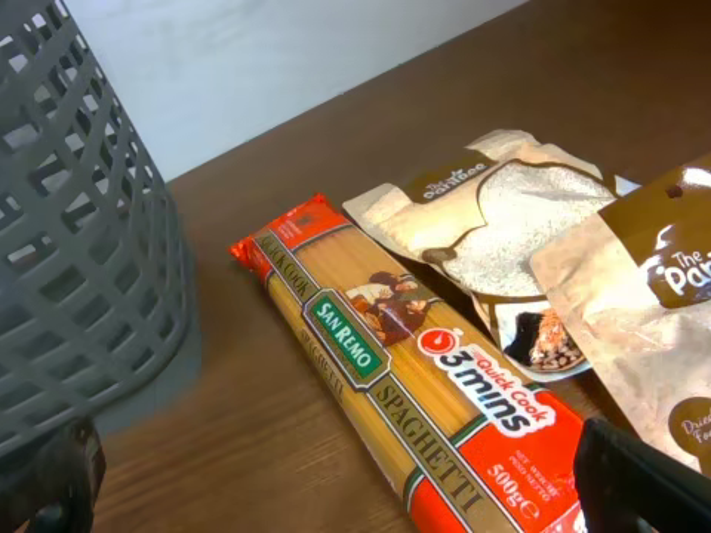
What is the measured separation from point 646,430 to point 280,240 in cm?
24.9

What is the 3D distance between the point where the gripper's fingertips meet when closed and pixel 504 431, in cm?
13.2

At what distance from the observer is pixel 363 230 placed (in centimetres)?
37.4

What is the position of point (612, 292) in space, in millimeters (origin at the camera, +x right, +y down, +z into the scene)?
(125, 13, 237)

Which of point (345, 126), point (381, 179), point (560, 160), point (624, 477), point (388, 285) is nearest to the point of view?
point (624, 477)

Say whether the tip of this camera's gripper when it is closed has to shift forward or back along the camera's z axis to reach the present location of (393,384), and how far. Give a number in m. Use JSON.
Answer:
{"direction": "forward", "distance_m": 0.144}

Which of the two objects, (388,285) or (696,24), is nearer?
(388,285)

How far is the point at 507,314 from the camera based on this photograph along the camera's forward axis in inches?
10.20

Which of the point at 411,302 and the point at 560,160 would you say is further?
the point at 560,160

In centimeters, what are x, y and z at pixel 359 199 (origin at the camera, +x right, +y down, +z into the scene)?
(0.3, -5.6, 40.4)

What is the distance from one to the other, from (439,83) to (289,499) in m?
0.450

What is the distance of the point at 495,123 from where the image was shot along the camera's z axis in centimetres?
43.9

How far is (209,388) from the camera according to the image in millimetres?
321

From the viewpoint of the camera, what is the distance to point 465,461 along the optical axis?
0.200 meters

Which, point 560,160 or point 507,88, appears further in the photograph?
point 507,88

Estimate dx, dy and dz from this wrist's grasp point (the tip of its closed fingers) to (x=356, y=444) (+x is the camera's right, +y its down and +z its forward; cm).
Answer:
(0.4, 6.1, 16.3)

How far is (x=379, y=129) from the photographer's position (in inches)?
19.81

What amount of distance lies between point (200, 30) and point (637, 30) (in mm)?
445

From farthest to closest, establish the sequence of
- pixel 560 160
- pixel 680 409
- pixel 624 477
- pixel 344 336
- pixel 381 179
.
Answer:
pixel 381 179 → pixel 560 160 → pixel 344 336 → pixel 680 409 → pixel 624 477

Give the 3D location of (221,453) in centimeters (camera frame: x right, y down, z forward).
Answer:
(-7.9, 11.1, 28.1)

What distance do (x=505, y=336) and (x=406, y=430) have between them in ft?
0.241

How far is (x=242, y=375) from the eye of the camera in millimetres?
320

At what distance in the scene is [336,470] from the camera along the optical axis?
25.1 cm

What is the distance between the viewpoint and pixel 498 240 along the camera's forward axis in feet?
1.017

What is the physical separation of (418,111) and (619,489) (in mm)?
466

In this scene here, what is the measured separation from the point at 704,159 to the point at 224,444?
30.0 cm

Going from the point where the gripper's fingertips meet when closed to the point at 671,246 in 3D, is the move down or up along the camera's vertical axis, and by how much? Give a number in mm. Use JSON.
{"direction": "up", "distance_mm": 44}
